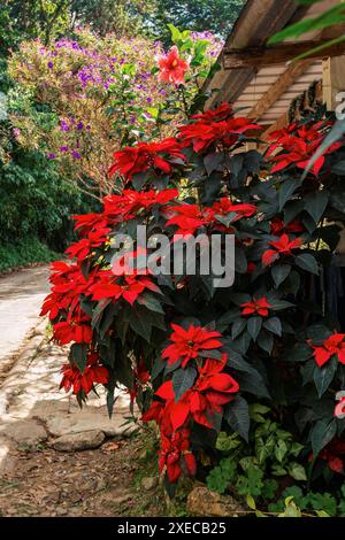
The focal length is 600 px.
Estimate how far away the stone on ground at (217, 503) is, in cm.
217.2
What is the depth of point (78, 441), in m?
3.45
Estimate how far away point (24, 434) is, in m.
3.61
